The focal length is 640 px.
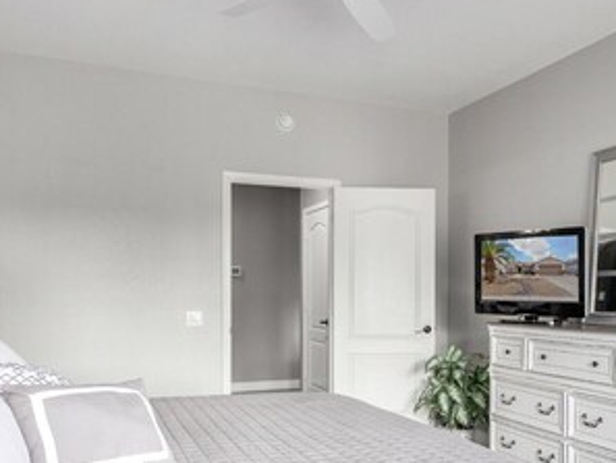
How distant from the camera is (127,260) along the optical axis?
4.35 meters

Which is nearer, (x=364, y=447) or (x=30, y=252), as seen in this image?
(x=364, y=447)

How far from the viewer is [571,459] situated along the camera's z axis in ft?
9.87

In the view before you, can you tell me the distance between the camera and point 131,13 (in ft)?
11.8

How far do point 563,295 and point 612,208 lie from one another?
0.56 meters

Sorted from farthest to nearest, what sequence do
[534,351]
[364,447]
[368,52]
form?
[368,52] > [534,351] > [364,447]

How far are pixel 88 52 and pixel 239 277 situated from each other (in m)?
3.32

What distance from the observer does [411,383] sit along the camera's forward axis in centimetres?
465

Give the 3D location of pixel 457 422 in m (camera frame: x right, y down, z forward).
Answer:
(1.06, 1.35, 4.31)

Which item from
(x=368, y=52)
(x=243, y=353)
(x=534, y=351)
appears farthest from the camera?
(x=243, y=353)

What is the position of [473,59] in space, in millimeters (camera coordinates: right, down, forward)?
(1069, -1086, 4072)

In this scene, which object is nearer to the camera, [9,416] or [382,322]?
[9,416]

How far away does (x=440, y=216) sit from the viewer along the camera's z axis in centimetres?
518

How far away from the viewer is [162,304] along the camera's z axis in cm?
439

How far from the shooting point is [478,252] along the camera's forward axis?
414 cm

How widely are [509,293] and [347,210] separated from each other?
1409 millimetres

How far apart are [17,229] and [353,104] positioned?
250 centimetres

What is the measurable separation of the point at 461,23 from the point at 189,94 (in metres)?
1.97

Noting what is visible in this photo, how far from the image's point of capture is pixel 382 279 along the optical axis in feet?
15.4

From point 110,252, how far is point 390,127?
2.31 meters

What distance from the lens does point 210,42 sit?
397 centimetres

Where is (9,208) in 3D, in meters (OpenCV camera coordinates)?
(-1.82, -0.12, 4.18)

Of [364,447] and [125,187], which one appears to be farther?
[125,187]
